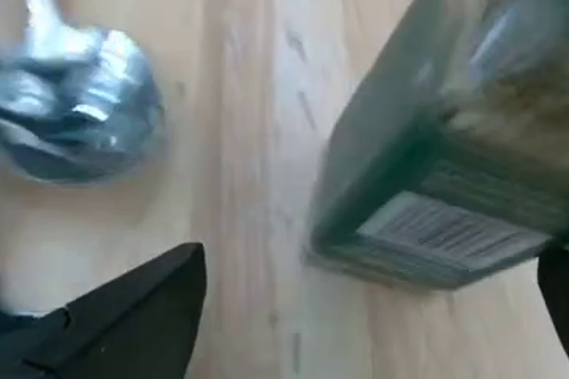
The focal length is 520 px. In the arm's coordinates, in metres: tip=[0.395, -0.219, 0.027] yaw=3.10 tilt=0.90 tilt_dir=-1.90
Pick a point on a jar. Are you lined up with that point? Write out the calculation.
Jar: pixel (523, 114)
Where the gripper would land if it went straight down: (368, 256)
Gap right in the picture ≈ 0.000 m
Gap up in the picture ≈ 0.003 m
Picture right, in the arm's axes = (cos(yaw), sin(yaw)) = (cos(3.10), sin(3.10)) = (-0.999, 0.042)
Picture up, in the arm's axes = (-sin(yaw), cos(yaw)) = (-0.042, -0.999)
Move = gap right · picture right + gap up · picture up = 0.000 · (-0.999, 0.042) + 0.003 · (-0.042, -0.999) = (0.000, -0.003) m
New position = tip + move = (0.395, -0.219) + (0.000, -0.003) = (0.395, -0.222) m
Length of the move = √(0.000² + (-0.003)²) = 0.003 m
Lined up (within 0.02 m)? 0.003 < 0.02, so yes
